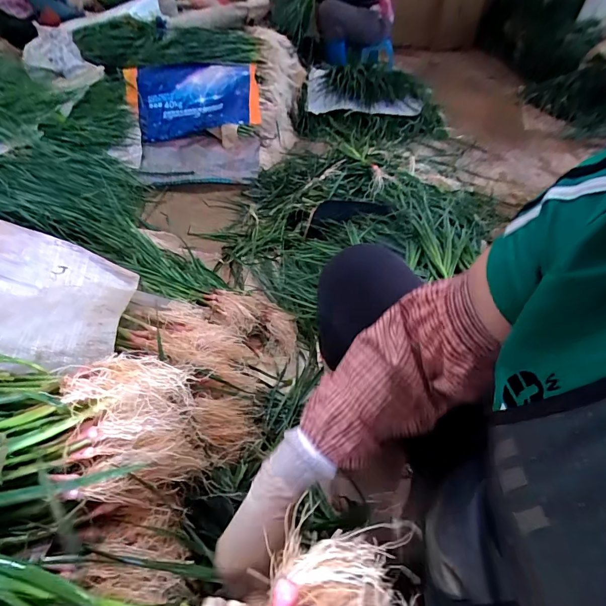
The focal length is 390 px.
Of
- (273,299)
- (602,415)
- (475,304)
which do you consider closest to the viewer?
(602,415)

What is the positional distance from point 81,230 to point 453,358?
1.14m

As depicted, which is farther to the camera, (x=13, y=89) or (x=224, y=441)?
(x=13, y=89)

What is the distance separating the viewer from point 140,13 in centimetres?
177.5

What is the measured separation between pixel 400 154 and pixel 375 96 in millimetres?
1282

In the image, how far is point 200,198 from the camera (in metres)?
1.51

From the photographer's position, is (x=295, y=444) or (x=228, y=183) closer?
(x=295, y=444)

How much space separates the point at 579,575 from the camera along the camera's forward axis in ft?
0.67

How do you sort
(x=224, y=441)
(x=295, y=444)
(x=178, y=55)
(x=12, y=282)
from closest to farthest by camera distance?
(x=295, y=444) < (x=224, y=441) < (x=12, y=282) < (x=178, y=55)

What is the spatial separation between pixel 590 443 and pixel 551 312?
0.07 metres

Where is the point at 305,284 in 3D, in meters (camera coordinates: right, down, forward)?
(0.007, -0.045, 0.967)

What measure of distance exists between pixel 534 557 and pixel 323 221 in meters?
0.99

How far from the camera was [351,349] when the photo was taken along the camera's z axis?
1.332 feet

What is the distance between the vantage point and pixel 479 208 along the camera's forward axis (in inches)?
62.47

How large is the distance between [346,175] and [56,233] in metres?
0.91

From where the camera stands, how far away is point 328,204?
1.15 m

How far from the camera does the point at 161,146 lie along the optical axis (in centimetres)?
149.8

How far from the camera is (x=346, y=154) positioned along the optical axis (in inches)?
56.37

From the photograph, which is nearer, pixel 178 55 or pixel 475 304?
pixel 475 304

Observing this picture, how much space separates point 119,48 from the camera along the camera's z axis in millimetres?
1667

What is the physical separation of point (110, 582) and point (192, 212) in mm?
1233

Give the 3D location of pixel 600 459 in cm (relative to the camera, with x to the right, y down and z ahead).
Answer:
(15.2, 8.0, 20.2)

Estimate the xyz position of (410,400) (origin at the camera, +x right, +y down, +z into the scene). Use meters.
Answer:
(0.108, 0.098, 0.398)
